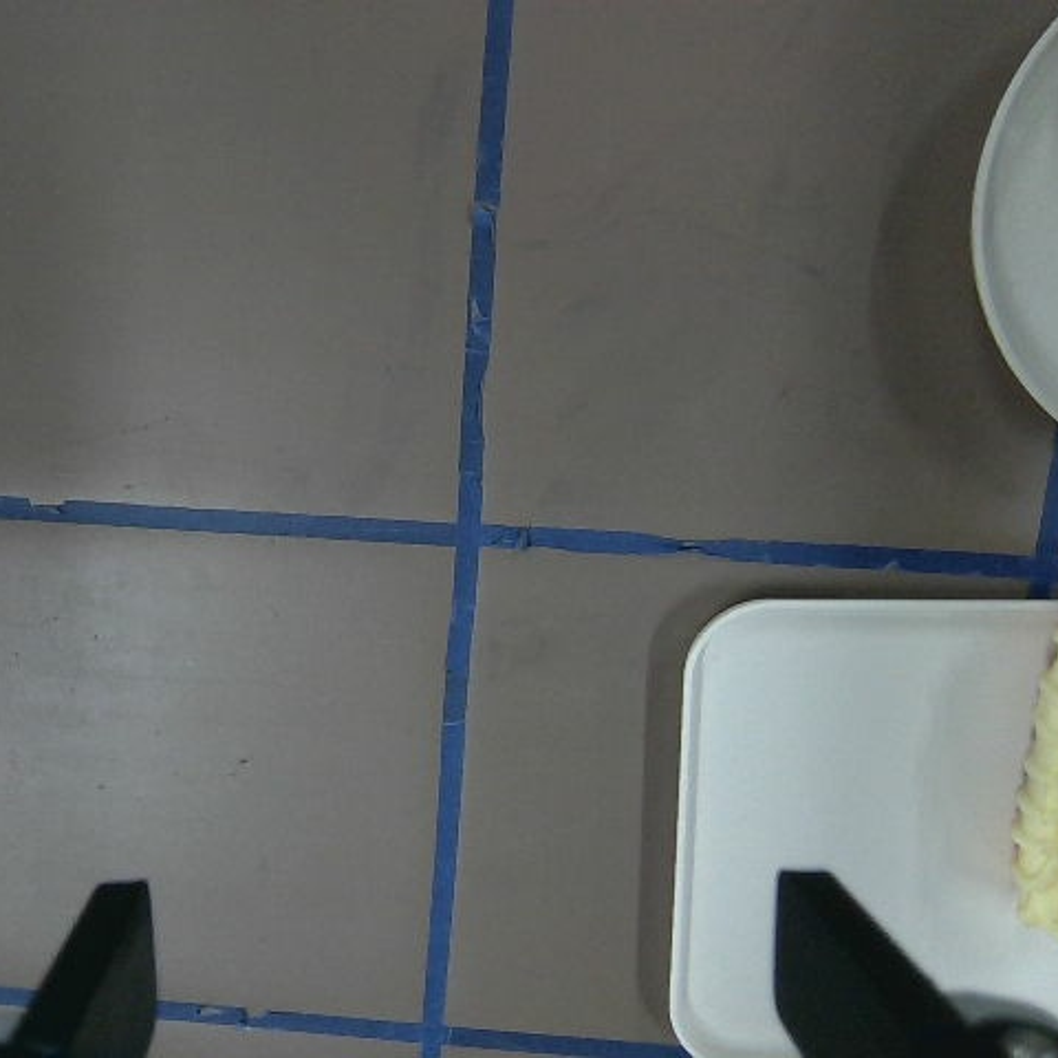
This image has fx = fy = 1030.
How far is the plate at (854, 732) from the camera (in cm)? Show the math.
Actual size ≈ 14.1 cm
Edge pixels: (679, 828), (1008, 828)
Size in the image = 1008 - 679 = 329 px
Depth = focal length * actual size / size in the image = 1030 * 14.1 / 329 = 44.1 cm
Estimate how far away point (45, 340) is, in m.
0.432
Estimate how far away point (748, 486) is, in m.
0.424
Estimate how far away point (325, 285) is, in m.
0.421
